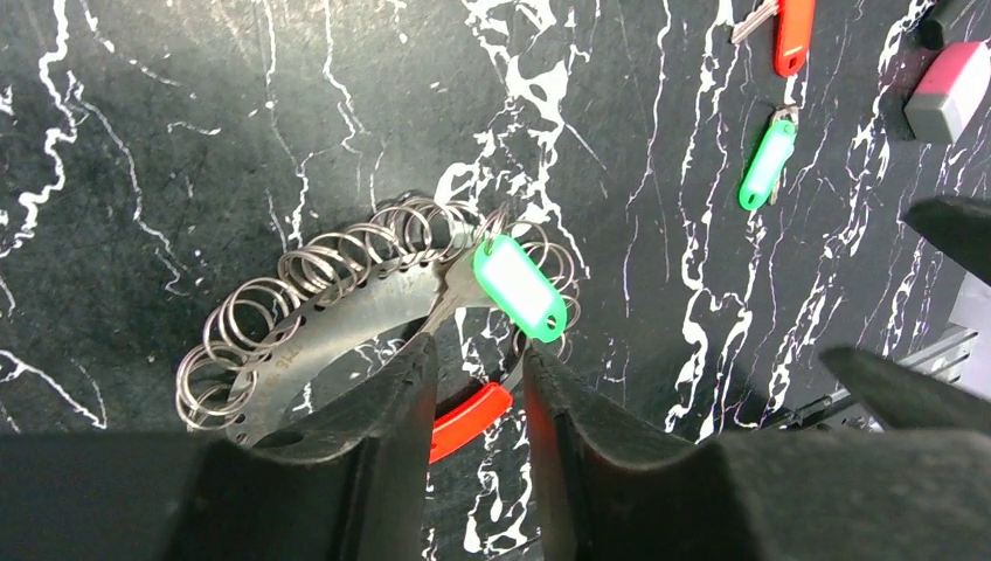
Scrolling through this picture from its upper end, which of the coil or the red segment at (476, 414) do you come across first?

The coil

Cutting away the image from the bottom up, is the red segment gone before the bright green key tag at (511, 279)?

Yes

